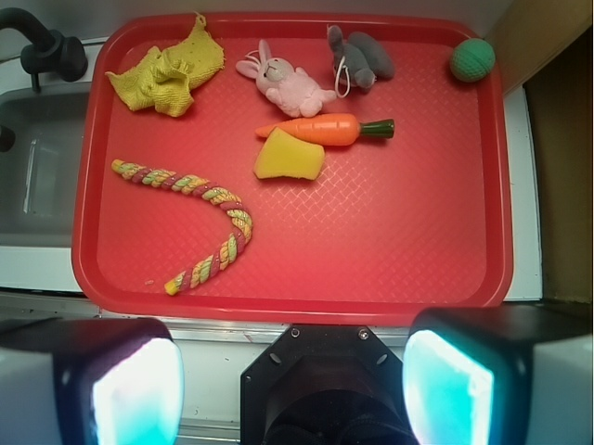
<question>What is the direct line distance between the cloth at pixel x=169, y=70 and the spot at pixel x=39, y=295 in m?</question>
<answer>0.255 m</answer>
<question>Estimate how far the spot at pixel x=552, y=278 lies from the spot at pixel x=504, y=69 in the physical scene. Report lengths in m.</question>
<answer>0.210 m</answer>
<question>Where along the depth axis is the spot at pixel x=530, y=281, counting from the camera in m?</question>
<answer>0.280 m</answer>
<question>Say the depth of the cloth at pixel x=169, y=70. Report lengths in m.</question>
<answer>0.265 m</answer>
<question>How far does the spot at pixel x=567, y=241 sit from the spot at pixel x=554, y=204 in m?</question>
<answer>0.038 m</answer>
<question>Taking depth into account, what's the distance between the spot at pixel x=168, y=136 and the spot at pixel x=530, y=281 in m?</question>
<answer>0.381 m</answer>
<question>is the camera less than 0.44 m away from the spot at pixel x=39, y=295</question>
<answer>Yes</answer>
